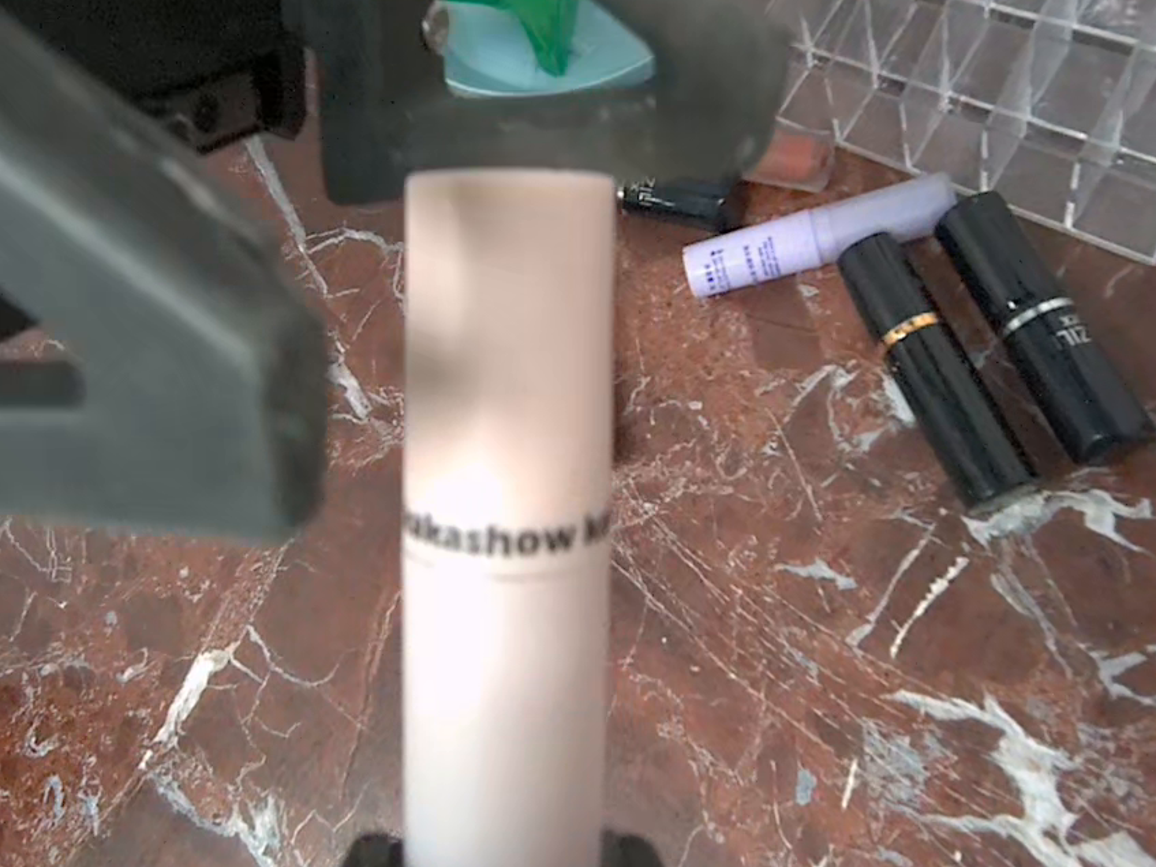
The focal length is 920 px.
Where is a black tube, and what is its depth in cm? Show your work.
Pixel: (1092, 411)
Edges: (959, 203), (1119, 453)
Apparent size = √((1119 - 959)² + (453 - 203)²) = 297 px
True size ≈ 7.5 cm
Depth = focal length × true size / apparent size = 920 × 7.5 / 297 = 23.2 cm
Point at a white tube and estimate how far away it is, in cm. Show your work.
Pixel: (511, 234)
Edges: (403, 663), (607, 666)
Apparent size = √((607 - 403)² + (666 - 663)²) = 204 px
True size ≈ 1.7 cm
Depth = focal length × true size / apparent size = 920 × 1.7 / 204 = 7.7 cm
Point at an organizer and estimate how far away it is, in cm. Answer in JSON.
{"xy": [965, 7], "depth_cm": 28.8}
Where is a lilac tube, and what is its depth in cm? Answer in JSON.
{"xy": [801, 240], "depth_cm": 28.7}
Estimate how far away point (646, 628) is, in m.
0.279
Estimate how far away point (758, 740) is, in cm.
25.6
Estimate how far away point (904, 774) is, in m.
0.238
